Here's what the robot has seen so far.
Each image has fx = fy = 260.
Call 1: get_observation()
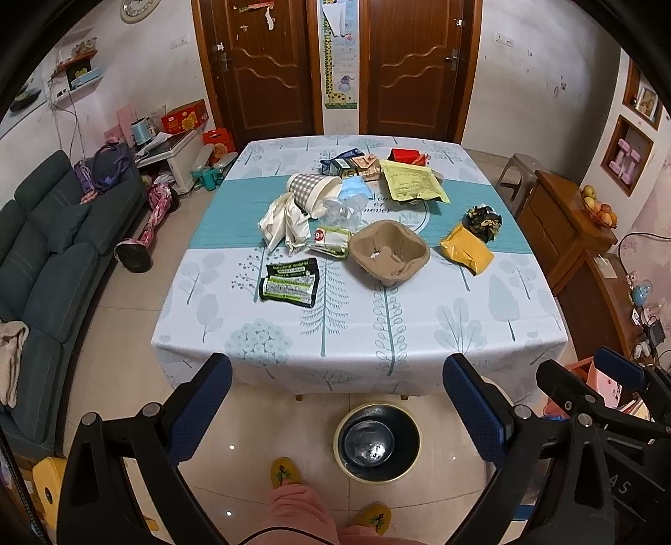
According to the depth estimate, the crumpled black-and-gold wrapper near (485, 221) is 37.7 centimetres from the camera.
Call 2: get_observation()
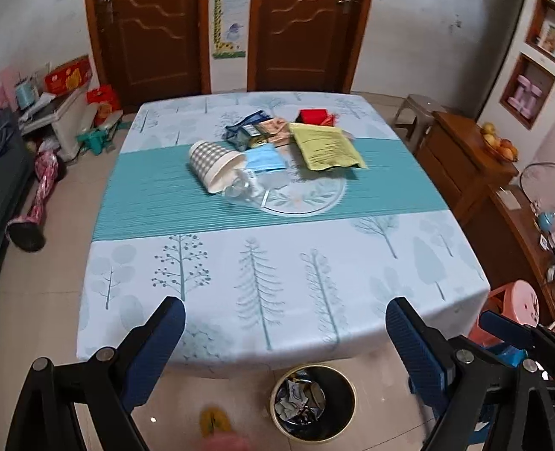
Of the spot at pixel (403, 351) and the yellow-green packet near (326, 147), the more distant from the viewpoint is the yellow-green packet near (326, 147).
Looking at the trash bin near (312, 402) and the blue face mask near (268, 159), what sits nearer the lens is the blue face mask.
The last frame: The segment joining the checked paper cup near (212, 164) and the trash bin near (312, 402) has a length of 81.0 centimetres.
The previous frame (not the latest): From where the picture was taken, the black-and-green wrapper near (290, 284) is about 34.6 centimetres away.
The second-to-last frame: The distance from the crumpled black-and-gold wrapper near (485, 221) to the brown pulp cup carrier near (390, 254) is 17.9 centimetres.
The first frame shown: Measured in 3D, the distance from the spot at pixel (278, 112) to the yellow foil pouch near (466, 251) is 218.9 centimetres.
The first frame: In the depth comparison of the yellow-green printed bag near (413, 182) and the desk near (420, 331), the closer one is the desk.
